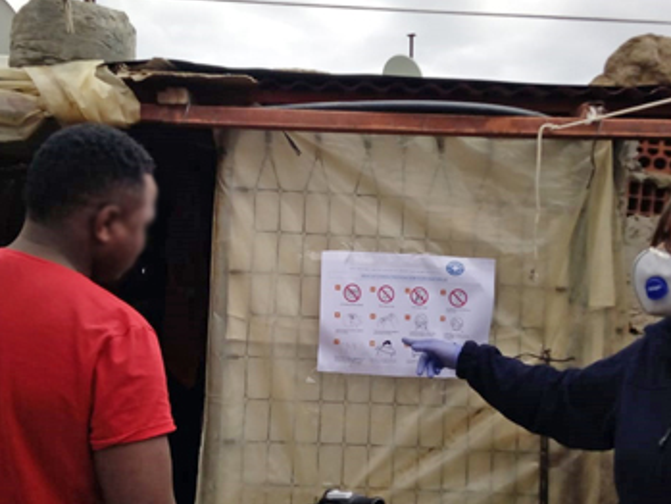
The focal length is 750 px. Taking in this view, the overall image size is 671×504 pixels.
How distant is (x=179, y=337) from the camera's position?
505cm

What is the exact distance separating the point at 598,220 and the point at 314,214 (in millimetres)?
1307

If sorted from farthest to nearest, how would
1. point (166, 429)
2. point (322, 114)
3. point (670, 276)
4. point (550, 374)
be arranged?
point (322, 114) → point (550, 374) → point (670, 276) → point (166, 429)

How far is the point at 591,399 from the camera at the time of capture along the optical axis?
2567 mm

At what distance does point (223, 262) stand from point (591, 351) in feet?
5.68

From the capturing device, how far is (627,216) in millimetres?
3633

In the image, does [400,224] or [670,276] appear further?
[400,224]

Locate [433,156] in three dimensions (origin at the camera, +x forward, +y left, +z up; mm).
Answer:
(3513, -457, 444)

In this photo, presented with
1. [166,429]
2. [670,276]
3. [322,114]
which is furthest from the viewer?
[322,114]

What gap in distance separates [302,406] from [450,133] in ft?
4.61

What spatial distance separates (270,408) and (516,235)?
139 centimetres

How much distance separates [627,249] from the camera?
141 inches

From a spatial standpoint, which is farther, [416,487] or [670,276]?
[416,487]

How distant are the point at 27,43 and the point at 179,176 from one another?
1277 mm

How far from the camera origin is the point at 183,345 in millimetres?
5065

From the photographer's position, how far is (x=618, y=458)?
219 centimetres

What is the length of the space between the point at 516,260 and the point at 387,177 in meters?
0.71

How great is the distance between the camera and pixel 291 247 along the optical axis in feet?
11.3

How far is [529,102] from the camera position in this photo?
393cm

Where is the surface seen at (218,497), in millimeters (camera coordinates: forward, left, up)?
(3387, 539, -1126)

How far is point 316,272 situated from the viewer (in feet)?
11.3

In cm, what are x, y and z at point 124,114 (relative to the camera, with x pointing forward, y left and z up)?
(323, 92, 60)

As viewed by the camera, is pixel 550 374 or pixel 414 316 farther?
pixel 414 316
